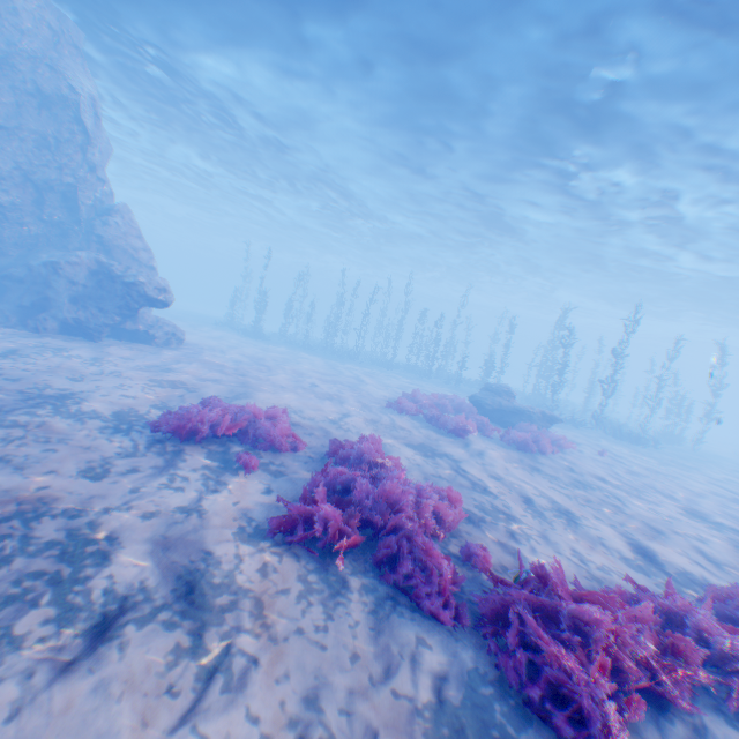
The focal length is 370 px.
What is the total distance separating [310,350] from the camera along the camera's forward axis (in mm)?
31500

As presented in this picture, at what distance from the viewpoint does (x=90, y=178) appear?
1617cm

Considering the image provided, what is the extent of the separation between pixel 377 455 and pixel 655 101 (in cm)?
1557

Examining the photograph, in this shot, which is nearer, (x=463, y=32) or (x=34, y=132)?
(x=463, y=32)

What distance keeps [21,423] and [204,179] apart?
34.5 metres

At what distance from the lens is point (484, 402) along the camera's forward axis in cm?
1731

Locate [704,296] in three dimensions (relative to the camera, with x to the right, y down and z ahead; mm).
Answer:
(29844, -6524, 32875)

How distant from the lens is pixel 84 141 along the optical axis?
15570 millimetres

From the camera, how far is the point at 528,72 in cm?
1274

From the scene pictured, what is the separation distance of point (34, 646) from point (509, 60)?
17.4 metres

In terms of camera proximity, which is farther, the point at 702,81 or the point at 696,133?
the point at 696,133

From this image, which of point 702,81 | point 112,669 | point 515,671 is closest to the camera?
point 112,669

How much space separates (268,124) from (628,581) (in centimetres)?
2469

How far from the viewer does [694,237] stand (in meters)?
22.0

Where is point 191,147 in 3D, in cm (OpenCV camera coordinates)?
(-1299, -1619, 2691)

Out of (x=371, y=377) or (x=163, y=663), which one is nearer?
(x=163, y=663)

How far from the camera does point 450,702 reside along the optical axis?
3.06 metres

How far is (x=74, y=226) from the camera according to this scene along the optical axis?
52.4ft

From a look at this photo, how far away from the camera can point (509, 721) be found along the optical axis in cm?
303

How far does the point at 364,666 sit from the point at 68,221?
20185 mm

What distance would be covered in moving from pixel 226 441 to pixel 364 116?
17259mm

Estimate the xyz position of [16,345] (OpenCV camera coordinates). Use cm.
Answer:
(-1032, -69, 1081)

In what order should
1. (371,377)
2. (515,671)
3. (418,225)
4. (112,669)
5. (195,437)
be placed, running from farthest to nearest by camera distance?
1. (418,225)
2. (371,377)
3. (195,437)
4. (515,671)
5. (112,669)
